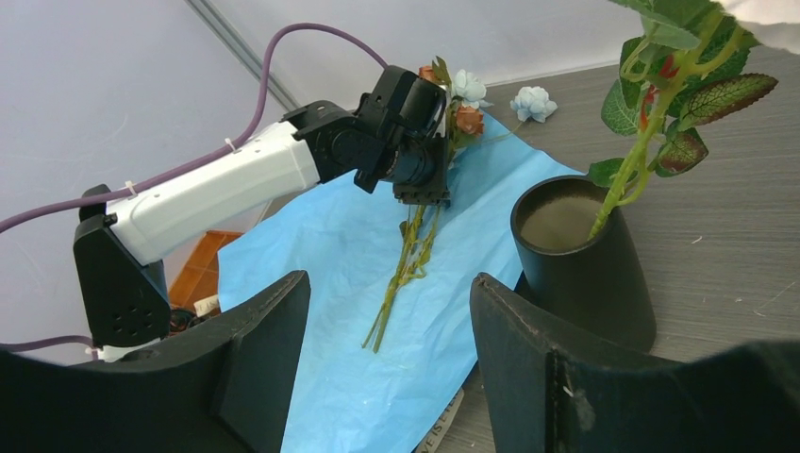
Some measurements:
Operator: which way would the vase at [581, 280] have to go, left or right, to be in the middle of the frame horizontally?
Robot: left
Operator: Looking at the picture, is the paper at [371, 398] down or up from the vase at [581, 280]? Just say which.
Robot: down
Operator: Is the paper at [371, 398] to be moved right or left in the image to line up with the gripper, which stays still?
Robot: right
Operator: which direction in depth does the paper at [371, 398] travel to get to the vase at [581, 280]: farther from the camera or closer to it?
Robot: closer
